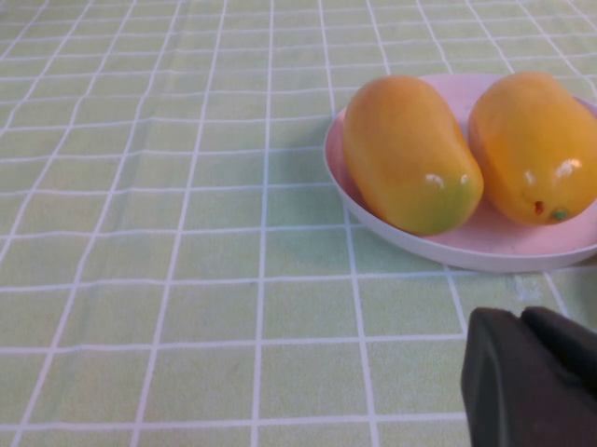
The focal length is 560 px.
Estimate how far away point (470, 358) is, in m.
0.110
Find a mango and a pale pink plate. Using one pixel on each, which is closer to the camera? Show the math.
Mango: pixel (411, 165), depth ≈ 27.1 cm
Pale pink plate: pixel (488, 244), depth ≈ 30.0 cm
Comparison: 27.1 < 30.0
Closer to the camera: mango
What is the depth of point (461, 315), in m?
0.268
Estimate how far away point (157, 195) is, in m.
0.350
